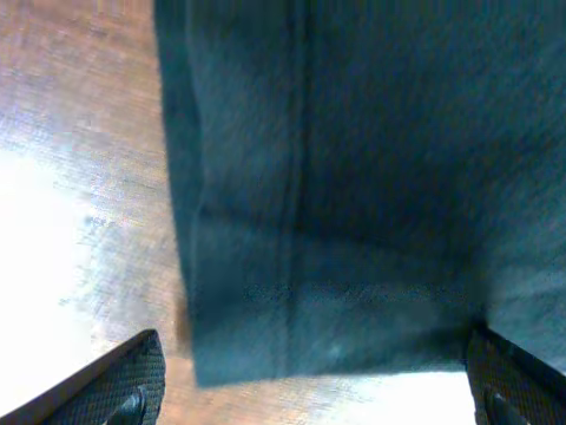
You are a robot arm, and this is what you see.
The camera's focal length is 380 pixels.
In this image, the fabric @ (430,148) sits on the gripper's right.
